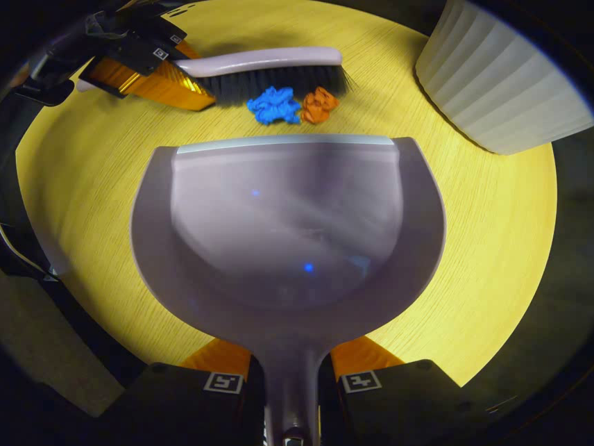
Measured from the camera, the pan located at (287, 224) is 167 mm away.
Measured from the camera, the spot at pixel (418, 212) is 151 mm away.
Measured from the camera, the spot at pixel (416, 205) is 153 mm away.
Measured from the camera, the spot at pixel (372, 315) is 116 mm away.
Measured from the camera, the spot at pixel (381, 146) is 171 mm away.
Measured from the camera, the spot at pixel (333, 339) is 102 mm away.
